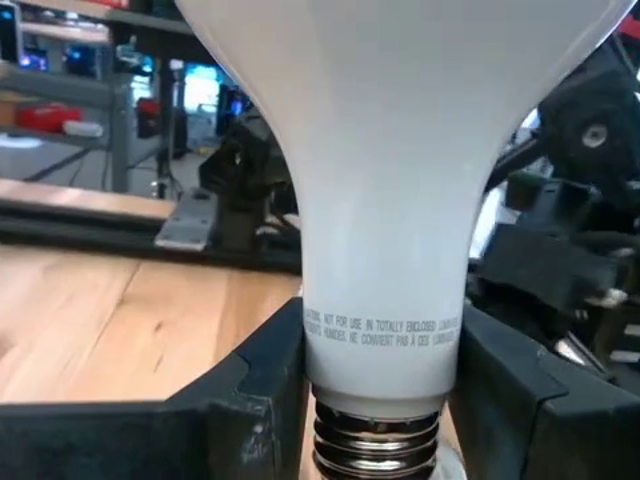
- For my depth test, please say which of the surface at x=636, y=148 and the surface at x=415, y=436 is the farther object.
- the surface at x=636, y=148
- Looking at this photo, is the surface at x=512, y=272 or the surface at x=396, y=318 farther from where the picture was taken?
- the surface at x=512, y=272
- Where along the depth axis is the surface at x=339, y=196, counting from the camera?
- 75 mm
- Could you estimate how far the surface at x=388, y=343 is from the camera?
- 77 mm
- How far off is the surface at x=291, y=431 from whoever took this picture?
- 75 mm
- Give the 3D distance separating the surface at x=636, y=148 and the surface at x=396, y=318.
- 236 mm
